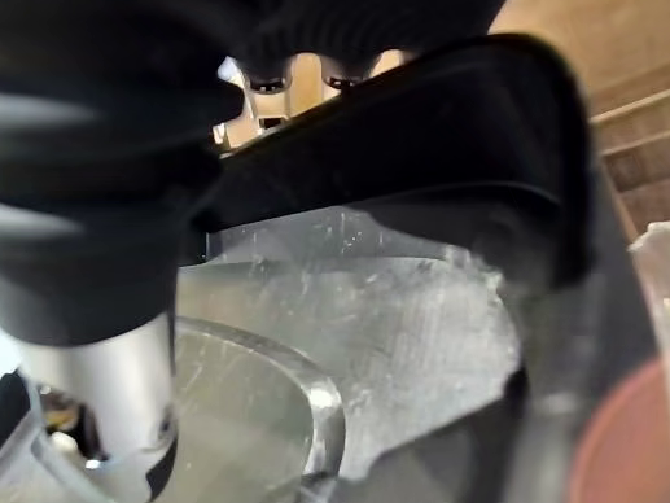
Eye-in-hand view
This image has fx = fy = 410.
**Question:** Now determine: pixel [92, 287] or pixel [543, 423], which is farther from the camera?
**Answer:** Pixel [543, 423].

**Question:** What's the camera's distance to pixel [563, 310] in mm?
**Answer:** Around 106 mm.

**Question:** How much further away from here is pixel [620, 451] than pixel [121, 16] in mm?
**Answer:** Around 45 mm.

**Question:** Depth of pixel [463, 472] from the viewer in mm?
**Answer:** Around 112 mm.

**Question:** How far away from the viewer does pixel [516, 340] sit in mm?
**Answer:** Around 122 mm.

**Question:** In the actual world, pixel [92, 287] is how far from pixel [516, 340] in mm?
**Answer:** Around 110 mm.

